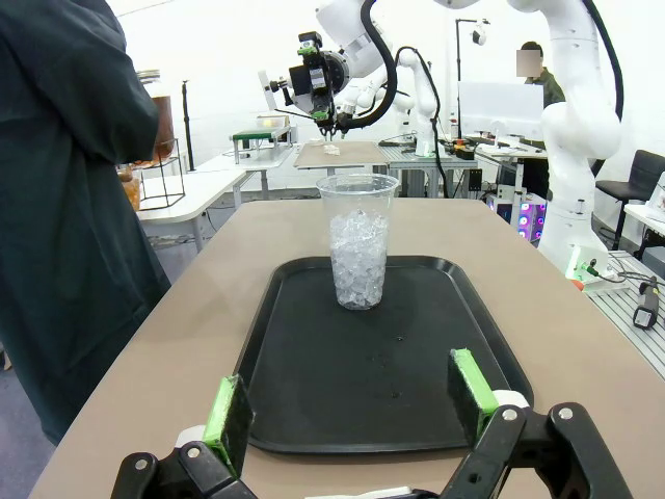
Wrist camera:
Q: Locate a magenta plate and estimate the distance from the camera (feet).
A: I'd need a view that shows the magenta plate, and this one doesn't.
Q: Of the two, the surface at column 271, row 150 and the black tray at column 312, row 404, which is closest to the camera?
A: the black tray at column 312, row 404
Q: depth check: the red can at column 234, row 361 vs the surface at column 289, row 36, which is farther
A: I can't see the red can here.
